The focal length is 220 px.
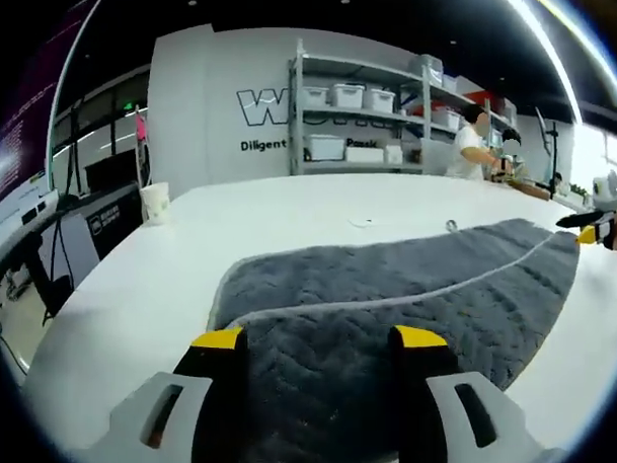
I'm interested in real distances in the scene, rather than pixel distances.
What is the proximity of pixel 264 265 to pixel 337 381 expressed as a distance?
0.15 m

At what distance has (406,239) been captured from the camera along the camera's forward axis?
281 mm

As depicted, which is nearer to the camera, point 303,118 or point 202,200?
point 202,200

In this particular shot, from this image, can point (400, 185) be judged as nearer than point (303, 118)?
Yes

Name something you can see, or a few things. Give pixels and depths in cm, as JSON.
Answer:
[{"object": "white table", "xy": [180, 266], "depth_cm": 23.3}, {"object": "paper cup", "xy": [155, 202], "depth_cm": 36.9}, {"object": "person", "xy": [474, 145], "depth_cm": 107.9}, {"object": "grey herringbone towel", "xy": [393, 297], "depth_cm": 17.0}]

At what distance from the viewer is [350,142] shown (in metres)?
2.55

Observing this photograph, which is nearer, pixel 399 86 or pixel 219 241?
pixel 219 241

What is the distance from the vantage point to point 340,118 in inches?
94.25

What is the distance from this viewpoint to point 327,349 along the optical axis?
119 mm

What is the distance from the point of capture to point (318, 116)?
2323 mm

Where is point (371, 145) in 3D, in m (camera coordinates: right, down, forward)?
(0.827, -1.151, 2.622)

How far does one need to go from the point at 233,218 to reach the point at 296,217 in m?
0.12

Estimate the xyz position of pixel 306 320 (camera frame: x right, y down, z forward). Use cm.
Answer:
(-0.2, 6.4, 14.7)

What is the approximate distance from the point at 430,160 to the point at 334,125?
136.3 cm

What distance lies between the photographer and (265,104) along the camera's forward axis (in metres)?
2.15

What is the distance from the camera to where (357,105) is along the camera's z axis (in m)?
1.81

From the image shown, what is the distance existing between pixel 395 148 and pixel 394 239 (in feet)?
8.12

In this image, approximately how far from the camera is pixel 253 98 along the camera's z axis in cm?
209.2
